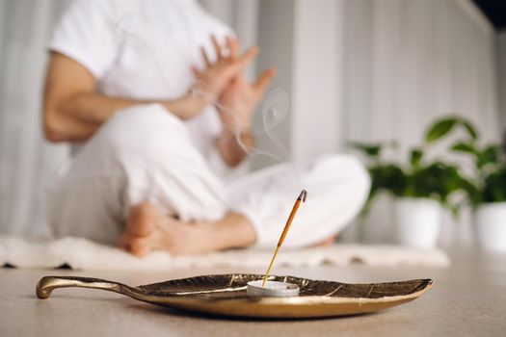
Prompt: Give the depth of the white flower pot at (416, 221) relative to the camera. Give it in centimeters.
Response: 195.7

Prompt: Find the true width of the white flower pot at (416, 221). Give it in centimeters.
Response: 14.8

